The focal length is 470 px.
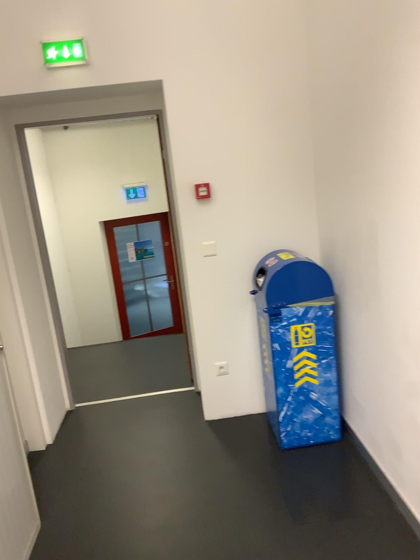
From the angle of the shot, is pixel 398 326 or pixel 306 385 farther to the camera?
pixel 306 385

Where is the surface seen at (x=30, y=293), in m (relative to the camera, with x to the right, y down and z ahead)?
(-1.11, 0.12, 2.90)

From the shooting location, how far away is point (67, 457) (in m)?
2.79

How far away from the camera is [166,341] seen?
15.3ft

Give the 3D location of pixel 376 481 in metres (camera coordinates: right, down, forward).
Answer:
(0.83, 1.03, 2.31)

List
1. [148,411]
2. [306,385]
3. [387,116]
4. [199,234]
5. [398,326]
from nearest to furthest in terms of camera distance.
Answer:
[387,116]
[398,326]
[306,385]
[199,234]
[148,411]

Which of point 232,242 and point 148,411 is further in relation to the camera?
point 148,411

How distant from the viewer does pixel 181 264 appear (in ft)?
9.36

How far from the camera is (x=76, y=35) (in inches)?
98.7

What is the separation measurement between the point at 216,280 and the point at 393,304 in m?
1.17

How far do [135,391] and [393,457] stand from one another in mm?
2012

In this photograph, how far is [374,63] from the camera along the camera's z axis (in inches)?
73.7

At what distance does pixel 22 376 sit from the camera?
2.48 m

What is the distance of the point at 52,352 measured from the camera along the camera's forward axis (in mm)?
3184

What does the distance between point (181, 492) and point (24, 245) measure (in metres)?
1.72

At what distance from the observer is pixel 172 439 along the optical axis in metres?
2.87

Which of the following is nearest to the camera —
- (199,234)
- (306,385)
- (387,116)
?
(387,116)

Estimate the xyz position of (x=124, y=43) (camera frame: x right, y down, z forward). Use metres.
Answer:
(-0.46, -1.26, 2.54)

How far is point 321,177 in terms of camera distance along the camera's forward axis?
8.86 ft

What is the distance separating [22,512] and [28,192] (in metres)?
1.87

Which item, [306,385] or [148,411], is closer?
[306,385]

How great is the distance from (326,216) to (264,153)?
0.52 metres

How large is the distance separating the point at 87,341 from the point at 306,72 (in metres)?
3.41
